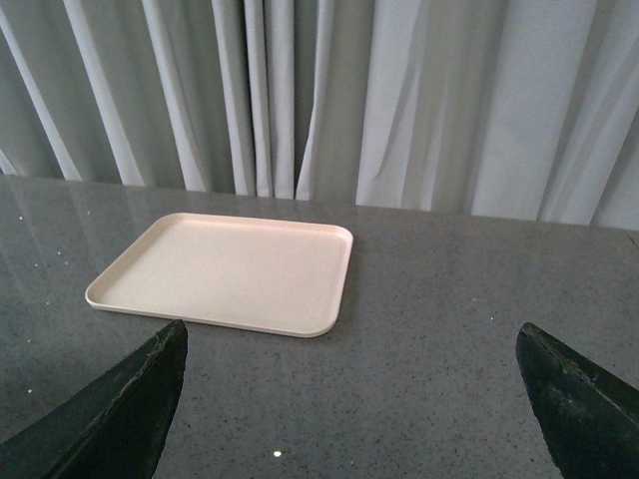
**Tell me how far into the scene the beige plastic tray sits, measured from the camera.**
Approximately 519 mm.

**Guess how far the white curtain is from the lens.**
Approximately 536 mm.

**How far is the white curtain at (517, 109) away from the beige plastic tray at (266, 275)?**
Approximately 407 mm.

